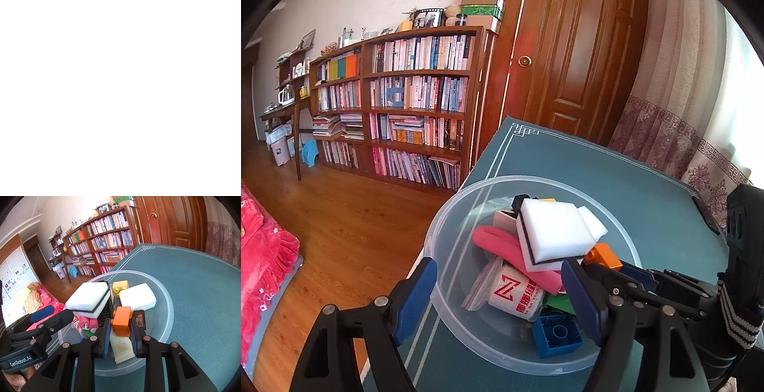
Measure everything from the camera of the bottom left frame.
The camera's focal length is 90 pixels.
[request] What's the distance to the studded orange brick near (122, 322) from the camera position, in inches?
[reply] 4.2 inches
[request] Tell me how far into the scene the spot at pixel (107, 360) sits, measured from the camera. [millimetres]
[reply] 119 millimetres
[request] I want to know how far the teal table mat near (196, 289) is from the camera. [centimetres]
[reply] 16.2 centimetres
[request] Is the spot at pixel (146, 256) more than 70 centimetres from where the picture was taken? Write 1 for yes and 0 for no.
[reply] 0
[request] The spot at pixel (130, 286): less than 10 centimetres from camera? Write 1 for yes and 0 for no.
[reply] 0
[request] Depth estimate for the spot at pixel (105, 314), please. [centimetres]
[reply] 13.5 centimetres
